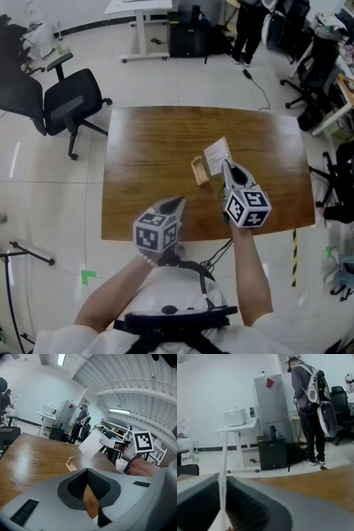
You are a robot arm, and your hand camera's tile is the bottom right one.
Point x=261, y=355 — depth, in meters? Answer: 2.25
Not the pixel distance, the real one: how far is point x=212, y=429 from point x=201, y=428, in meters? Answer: 0.35
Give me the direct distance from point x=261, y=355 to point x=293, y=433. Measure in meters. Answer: 1.87
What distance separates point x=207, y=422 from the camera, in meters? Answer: 2.67
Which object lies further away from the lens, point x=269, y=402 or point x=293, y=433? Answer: point x=293, y=433
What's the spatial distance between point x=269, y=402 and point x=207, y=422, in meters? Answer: 1.70
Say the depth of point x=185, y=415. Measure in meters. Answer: 2.60
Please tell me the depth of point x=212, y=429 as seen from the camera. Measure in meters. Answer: 2.73
